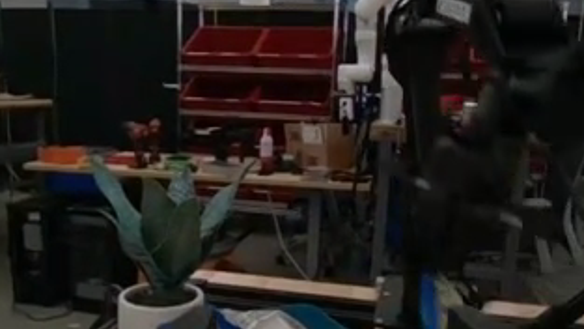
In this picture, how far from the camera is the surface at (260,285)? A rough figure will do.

3 feet

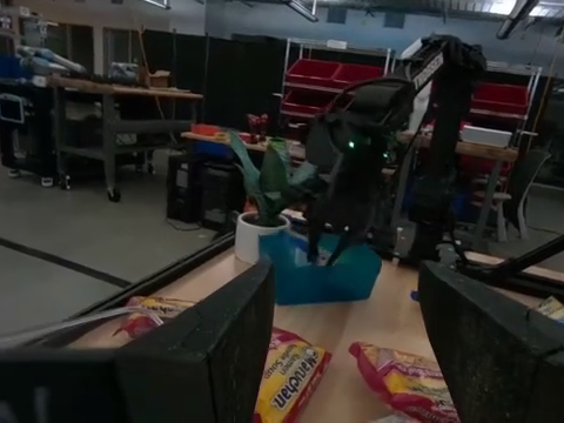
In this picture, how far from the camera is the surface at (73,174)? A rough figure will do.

13 feet

